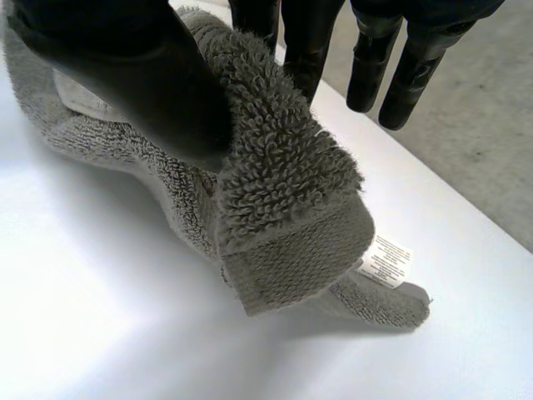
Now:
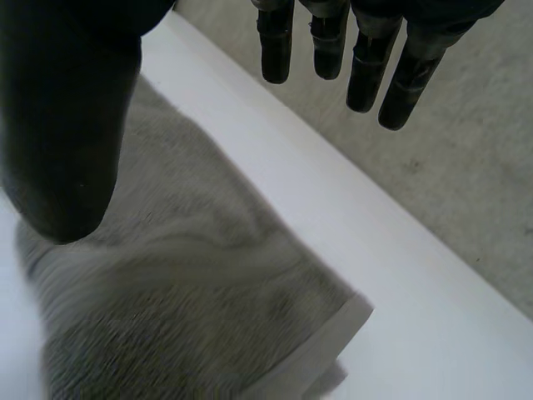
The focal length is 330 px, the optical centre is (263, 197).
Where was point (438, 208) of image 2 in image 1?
[501, 198]
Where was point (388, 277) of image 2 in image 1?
[443, 270]
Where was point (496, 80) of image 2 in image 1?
out of view
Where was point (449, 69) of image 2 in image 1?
[517, 55]
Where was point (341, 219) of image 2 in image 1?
[398, 214]
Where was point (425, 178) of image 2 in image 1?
[487, 168]
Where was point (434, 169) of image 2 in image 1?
[497, 159]
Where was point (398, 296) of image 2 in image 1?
[452, 288]
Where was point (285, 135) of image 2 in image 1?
[343, 131]
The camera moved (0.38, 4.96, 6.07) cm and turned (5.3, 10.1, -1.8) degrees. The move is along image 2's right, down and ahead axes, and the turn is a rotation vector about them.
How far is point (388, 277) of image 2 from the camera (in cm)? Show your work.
In image 1: (443, 270)
Lens distortion: small
Corrected for the turn = (443, 270) rotated by (-5.3, -10.1, 1.8) degrees = (374, 301)
Disparity in y = 301 - 277 = 24 px
Pixels from centre = 301 - 197 = 104 px
Depth = (focal length * move down - pixels from centre * move ahead) / disparity = (330 * 4.96 - 104 * 6.07) / 24 = (1636.8 - 631.28) / 24 = 1005.52 / 24 = 41.9 cm
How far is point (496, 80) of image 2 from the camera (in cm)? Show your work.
In image 1: out of view, so can't triangulate
Depth by eye: about 51.9 cm
